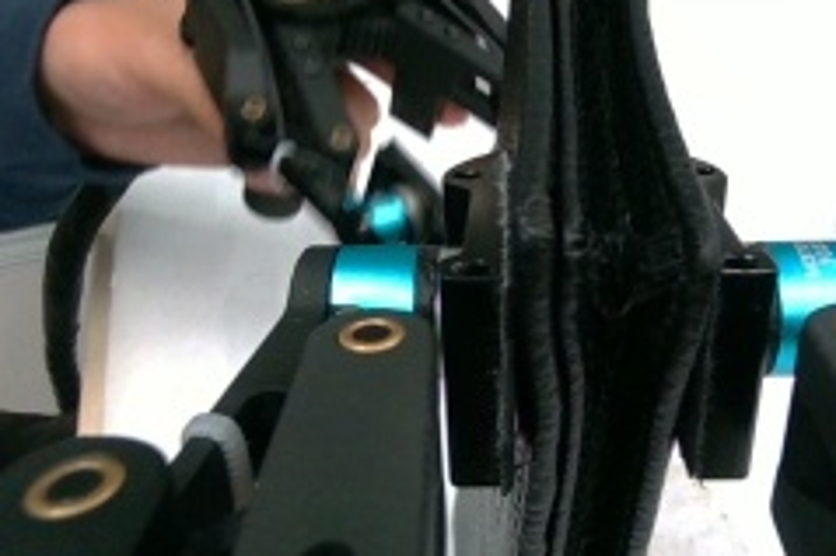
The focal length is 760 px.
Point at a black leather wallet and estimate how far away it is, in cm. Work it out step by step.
Location: (613, 260)
Endpoints: (504, 288), (712, 311)
Span in the image = sqrt((712 - 504)**2 + (311 - 288)**2) = 209 px
Real span ~ 2.1 cm
Distance from the camera = focal length * real span / span in the image = 760 * 2.1 / 209 = 7.6 cm
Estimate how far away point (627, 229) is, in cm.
8.0
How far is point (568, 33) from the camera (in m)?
0.100
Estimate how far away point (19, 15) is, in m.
0.255
